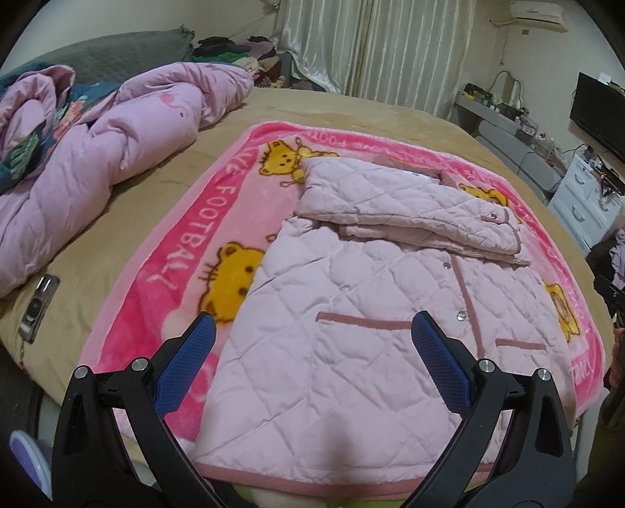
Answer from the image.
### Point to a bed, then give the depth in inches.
352,113, 42.1 inches

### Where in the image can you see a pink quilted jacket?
352,332

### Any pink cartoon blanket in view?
Yes

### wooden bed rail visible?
No

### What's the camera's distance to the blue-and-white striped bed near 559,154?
Not in the image

